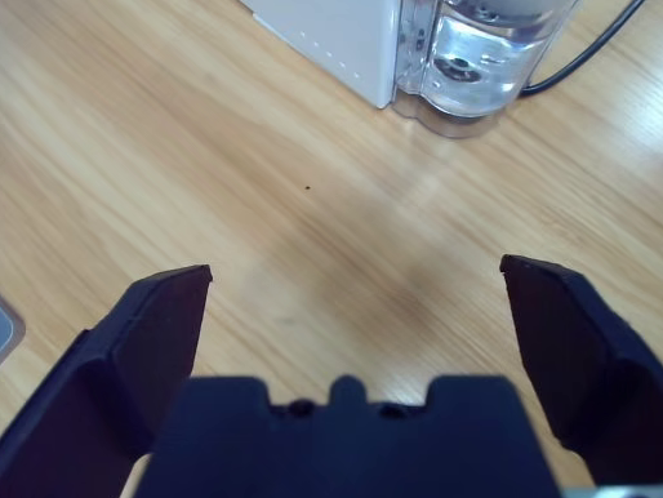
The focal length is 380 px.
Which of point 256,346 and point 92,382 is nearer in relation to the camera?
point 92,382

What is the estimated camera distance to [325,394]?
0.231 meters

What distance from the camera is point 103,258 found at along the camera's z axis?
267 millimetres

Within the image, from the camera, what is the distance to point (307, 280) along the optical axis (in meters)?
0.251

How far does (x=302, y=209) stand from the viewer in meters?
0.264

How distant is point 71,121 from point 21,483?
1.016 ft

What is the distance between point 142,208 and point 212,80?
10.6cm

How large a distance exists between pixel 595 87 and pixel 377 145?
0.156 m

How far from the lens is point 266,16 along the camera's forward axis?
290 mm

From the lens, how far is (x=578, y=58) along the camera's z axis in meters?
0.269

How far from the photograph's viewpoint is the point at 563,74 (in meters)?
0.267

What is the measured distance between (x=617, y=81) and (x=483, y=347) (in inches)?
8.21

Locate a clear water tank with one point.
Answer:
(490, 36)

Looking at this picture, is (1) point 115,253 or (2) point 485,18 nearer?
(2) point 485,18

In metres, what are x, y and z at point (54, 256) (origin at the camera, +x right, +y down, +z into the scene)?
(-0.190, 0.005, 0.271)

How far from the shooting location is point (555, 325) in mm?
88

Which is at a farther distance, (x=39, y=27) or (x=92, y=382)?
(x=39, y=27)

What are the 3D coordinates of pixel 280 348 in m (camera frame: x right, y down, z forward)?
(-0.033, 0.064, 0.241)
